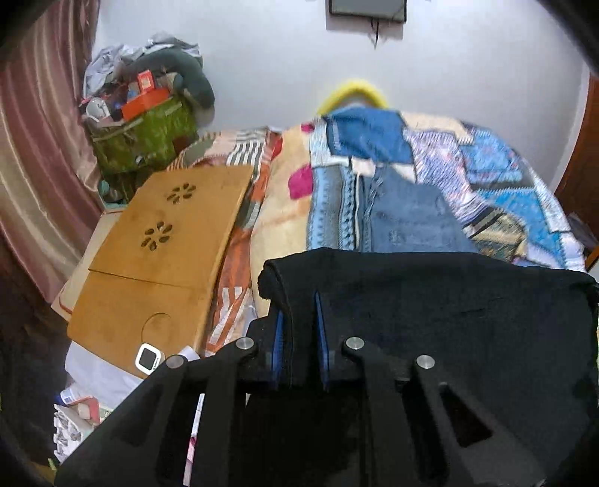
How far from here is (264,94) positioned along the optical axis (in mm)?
1137

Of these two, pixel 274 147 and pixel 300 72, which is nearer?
pixel 274 147

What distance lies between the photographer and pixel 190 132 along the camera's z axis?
116.4cm

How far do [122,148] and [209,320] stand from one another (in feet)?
3.924

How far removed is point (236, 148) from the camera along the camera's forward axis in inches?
26.82

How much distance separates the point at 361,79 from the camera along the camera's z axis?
102.5 cm

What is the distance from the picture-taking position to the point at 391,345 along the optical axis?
14.1 cm

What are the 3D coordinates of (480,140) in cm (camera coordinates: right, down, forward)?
(51.9, -29.2, 46.3)

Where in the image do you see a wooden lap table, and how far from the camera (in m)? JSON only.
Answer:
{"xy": [169, 259], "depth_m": 0.366}

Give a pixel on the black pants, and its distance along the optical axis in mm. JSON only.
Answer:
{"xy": [431, 300], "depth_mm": 159}

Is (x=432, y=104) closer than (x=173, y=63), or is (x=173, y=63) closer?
(x=173, y=63)

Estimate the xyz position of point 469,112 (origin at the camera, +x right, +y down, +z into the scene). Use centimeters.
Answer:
(109.9, -84.2, 101.8)

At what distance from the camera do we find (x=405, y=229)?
0.365 m

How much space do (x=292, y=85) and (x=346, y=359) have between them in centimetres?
138.0

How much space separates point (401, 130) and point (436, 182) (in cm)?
16.5

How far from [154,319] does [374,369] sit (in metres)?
0.351

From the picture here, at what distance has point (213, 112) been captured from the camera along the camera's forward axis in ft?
3.994

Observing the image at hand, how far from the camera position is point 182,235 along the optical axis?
15.87 inches

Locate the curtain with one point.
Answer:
(37, 150)

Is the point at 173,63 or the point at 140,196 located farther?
the point at 173,63
